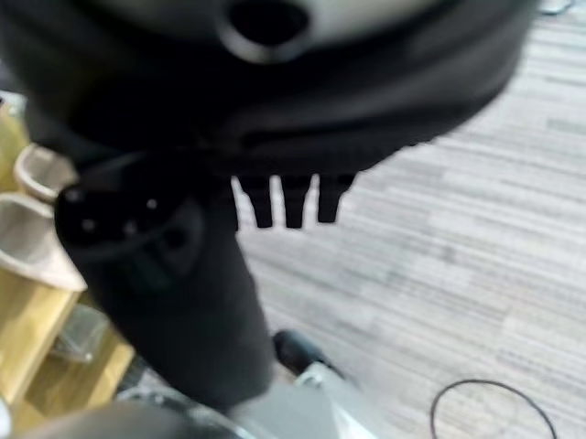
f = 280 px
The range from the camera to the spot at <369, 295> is 22 inches.
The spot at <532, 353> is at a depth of 18 inches.
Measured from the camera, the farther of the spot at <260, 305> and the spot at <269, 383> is the spot at <269, 383>.
